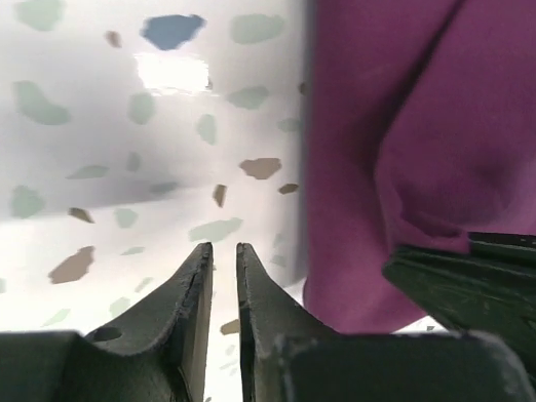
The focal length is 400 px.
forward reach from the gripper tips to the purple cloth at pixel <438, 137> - 0.036 metres
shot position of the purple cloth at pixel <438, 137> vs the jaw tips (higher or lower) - Higher
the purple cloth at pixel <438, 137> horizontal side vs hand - Right
